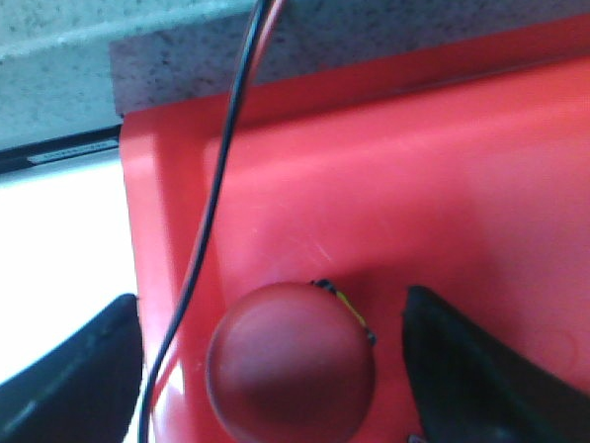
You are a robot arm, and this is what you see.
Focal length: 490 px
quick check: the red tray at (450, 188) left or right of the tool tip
right
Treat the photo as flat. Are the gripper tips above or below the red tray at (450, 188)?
below
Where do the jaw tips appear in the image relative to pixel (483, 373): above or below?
above
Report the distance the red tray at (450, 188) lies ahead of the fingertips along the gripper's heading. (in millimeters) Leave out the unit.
82
